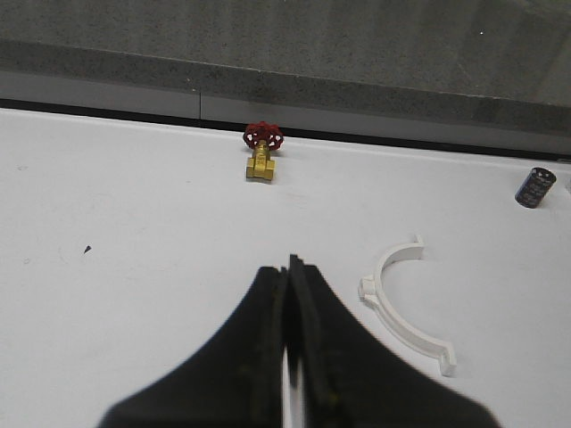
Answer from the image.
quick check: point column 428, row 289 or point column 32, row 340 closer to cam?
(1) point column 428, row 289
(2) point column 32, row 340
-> 2
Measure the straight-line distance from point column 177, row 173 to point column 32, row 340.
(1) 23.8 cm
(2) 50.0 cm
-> 1
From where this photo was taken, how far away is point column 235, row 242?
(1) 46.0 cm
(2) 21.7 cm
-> 1
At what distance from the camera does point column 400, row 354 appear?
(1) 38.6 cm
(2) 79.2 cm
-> 1
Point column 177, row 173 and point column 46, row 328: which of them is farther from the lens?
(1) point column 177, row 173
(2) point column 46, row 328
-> 1
